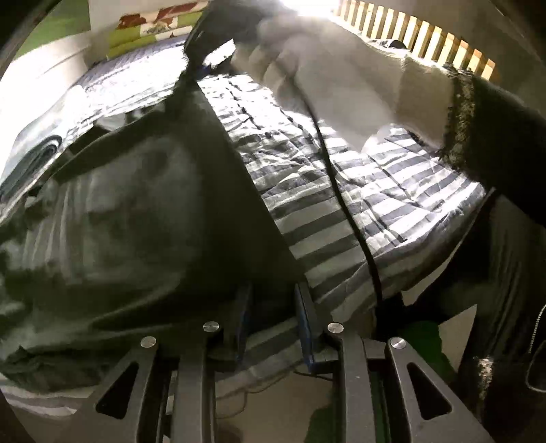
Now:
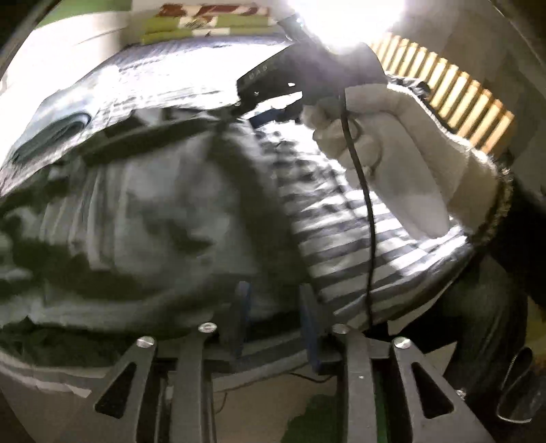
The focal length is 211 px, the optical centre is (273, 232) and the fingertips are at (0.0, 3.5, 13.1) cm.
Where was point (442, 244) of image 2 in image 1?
[447, 199]
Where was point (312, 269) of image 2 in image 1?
[296, 247]
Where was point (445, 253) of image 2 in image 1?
[451, 208]
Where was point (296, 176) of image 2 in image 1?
[267, 148]
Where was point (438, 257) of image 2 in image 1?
[444, 213]
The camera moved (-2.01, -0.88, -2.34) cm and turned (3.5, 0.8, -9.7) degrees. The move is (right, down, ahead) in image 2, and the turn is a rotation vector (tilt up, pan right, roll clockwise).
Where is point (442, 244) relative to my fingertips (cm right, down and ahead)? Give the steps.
In image 1: (447, 199)
Lens distortion: too large to triangulate
Estimated depth: about 20.1 cm
Right of the camera: about 21.2 cm
Down from the camera: about 1.6 cm
From the fingertips = (right, down, depth) - fingertips = (21.2, 1.6, 20.1) - (0.0, 3.5, 13.1) = (21.2, -1.9, 7.0) cm
Would closing now pinch that exact spot? no
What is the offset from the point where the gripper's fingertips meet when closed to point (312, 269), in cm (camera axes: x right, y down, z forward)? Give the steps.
In image 1: (296, 247)
Lens distortion: small
Without the rotation = (296, 247) rotated by (-3.5, -0.8, 9.7) degrees = (289, 263)
Shift in x = 289 - 312 = -23 px
Pixels from centre = 289 - 273 = 16 px
Depth = (focal length * move right - pixels from centre * move ahead) / shift = (211 * (-2.01) - 16 * (-2.34)) / (-23) = (-424.11 - (-37.44)) / (-23) = -386.67 / (-23) = 16.8 cm
Right of the camera = (x - centre x) * depth / focal length = (312 - 273) * 16.8 / 211 = 3.1 cm
Down from the camera = (y - centre y) * depth / focal length = (269 - 232) * 16.8 / 211 = 2.9 cm
From the fingertips = (right, down, depth) - fingertips = (3.1, 2.9, 16.8) - (0.0, 3.5, 13.1) = (3.1, -0.6, 3.7) cm
Would closing now pinch that exact spot? no
